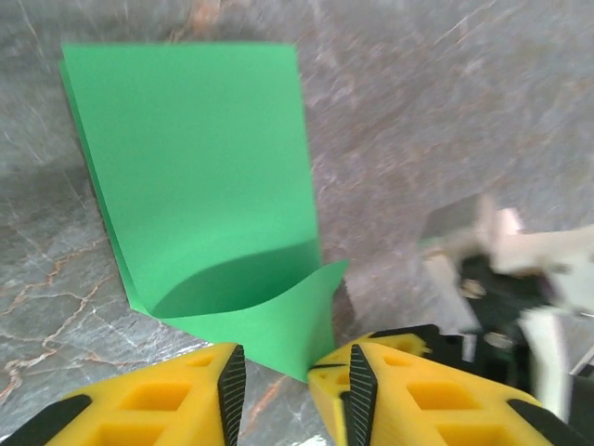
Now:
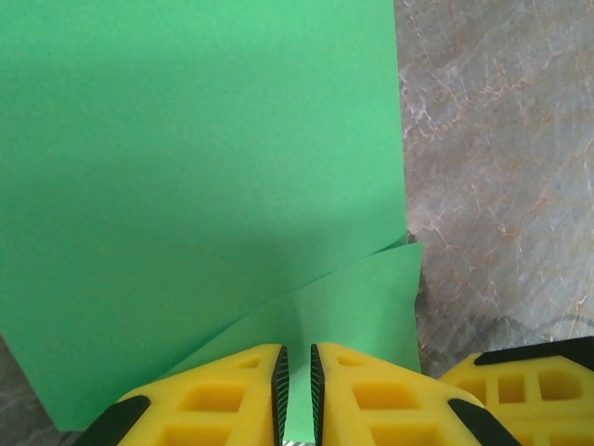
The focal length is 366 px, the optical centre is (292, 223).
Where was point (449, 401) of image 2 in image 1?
on the gripper
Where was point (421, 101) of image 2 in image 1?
[333, 172]
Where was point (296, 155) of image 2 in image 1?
[255, 199]
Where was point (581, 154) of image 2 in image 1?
hidden
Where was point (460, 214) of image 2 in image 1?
[362, 240]
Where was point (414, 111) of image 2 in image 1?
[328, 177]
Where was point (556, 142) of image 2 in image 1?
[441, 199]
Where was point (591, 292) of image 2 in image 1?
hidden
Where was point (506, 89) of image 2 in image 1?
[395, 165]
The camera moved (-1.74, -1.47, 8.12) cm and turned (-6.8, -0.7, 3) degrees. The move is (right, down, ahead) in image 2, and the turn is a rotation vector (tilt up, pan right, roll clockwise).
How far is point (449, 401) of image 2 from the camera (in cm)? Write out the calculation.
Same point in image 1: it moves with the camera, so can't triangulate
Estimated depth ≈ 6.1 cm
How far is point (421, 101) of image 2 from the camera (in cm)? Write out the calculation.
Same point in image 1: (333, 172)
Lens distortion: small
Without the rotation = (333, 172) rotated by (6.8, 0.7, -3) degrees = (335, 124)
Disparity in x = 335 − 421 = -86 px
Pixels from centre = 335 − 292 = 43 px
Depth = (focal length × move right − pixels from centre × move ahead) ÷ disparity = (366 × (-1.74) − 43 × 8.12) ÷ (-86) = (-636.84 − 349.16) ÷ (-86) = -986 ÷ (-86) = 11.5 cm
